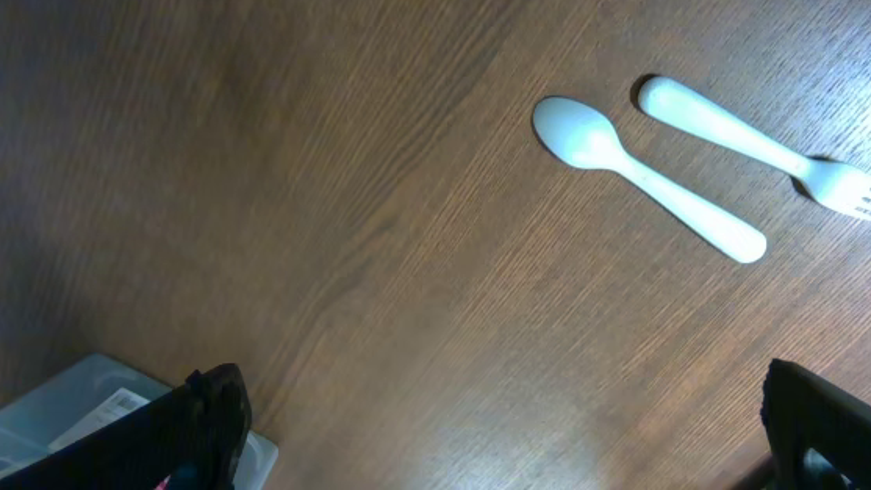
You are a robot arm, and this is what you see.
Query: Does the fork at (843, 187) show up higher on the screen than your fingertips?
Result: yes
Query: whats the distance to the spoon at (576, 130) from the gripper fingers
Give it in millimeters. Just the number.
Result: 208
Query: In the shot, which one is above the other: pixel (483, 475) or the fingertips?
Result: the fingertips
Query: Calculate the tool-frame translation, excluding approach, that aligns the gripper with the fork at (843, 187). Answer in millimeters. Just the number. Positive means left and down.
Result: -192, 34
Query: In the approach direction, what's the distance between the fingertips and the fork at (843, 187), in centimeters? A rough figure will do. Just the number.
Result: 19
